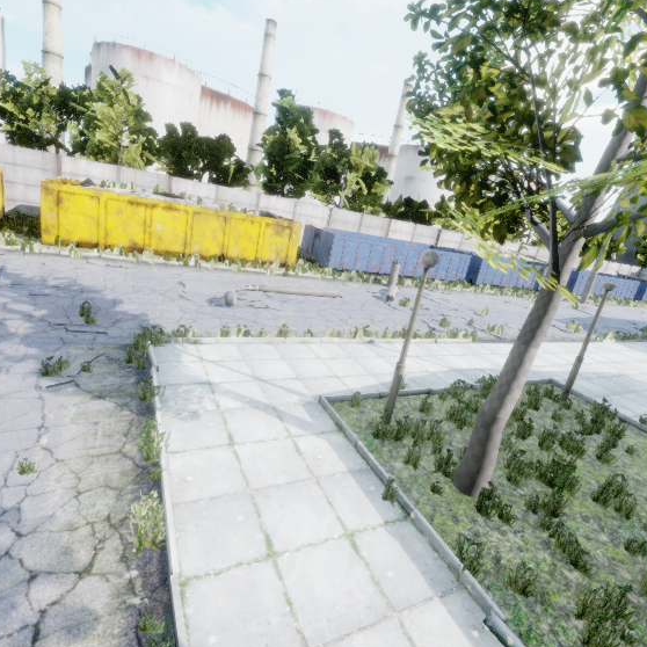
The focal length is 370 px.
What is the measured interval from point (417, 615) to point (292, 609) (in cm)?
132

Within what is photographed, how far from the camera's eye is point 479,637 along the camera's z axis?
3.92m

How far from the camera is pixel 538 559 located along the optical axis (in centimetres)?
499

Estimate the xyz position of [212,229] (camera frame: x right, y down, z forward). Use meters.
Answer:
(-5.57, -4.79, 18.48)

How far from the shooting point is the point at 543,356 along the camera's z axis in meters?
14.0

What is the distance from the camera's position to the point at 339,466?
5965mm

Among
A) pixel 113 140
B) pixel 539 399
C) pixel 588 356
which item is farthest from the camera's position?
pixel 113 140

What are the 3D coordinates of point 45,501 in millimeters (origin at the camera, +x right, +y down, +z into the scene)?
(-3242, 2067, 4418)

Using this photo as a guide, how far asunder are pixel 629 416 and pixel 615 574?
6.76 m

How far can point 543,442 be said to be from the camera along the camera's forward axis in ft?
25.0

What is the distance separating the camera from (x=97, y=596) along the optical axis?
11.8 ft

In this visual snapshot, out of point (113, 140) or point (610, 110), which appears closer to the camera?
point (610, 110)

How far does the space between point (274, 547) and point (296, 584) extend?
1.60 ft

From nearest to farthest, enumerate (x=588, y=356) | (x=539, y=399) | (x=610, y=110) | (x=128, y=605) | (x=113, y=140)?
(x=610, y=110) < (x=128, y=605) < (x=539, y=399) < (x=588, y=356) < (x=113, y=140)

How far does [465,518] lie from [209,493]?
361cm

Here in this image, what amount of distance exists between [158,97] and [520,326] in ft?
162

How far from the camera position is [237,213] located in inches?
736

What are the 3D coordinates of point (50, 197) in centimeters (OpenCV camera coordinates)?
(-1134, -525, 1521)

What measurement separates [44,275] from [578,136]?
14169mm

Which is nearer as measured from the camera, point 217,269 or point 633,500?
point 633,500

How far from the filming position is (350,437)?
6.62 metres

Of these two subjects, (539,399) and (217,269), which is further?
(217,269)

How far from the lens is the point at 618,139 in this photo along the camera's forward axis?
14.1 feet
